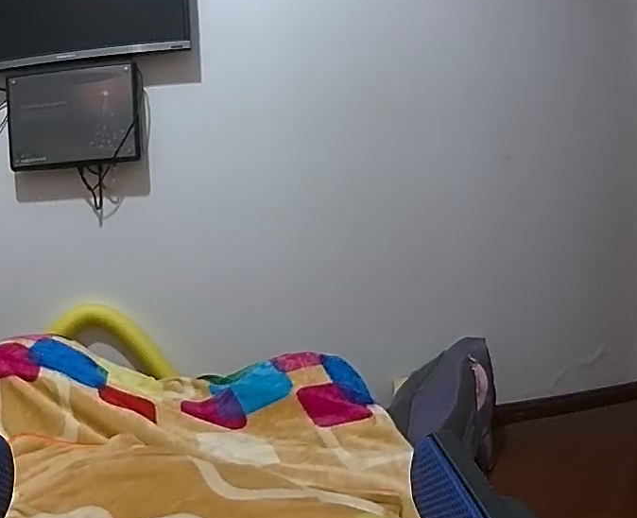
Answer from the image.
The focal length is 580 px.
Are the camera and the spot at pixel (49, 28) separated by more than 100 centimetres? yes
